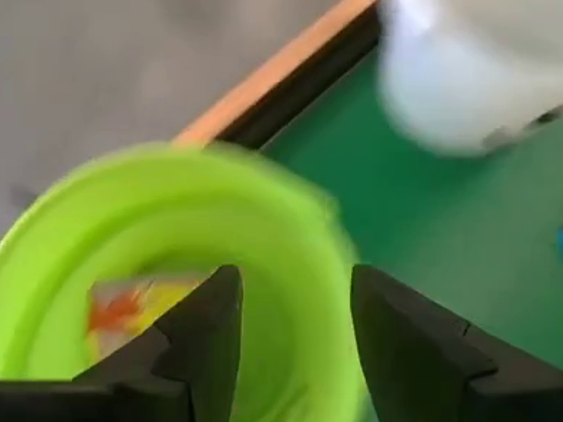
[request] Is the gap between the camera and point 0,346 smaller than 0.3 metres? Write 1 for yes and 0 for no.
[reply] 1
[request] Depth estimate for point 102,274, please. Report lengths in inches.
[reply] approximately 9.3 inches
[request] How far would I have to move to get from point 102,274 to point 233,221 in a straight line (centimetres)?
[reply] approximately 7.4 centimetres
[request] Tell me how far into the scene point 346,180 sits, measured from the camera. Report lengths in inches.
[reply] approximately 12.0 inches
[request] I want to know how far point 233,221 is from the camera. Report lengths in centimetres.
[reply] approximately 23.4 centimetres
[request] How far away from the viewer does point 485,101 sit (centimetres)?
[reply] approximately 23.4 centimetres
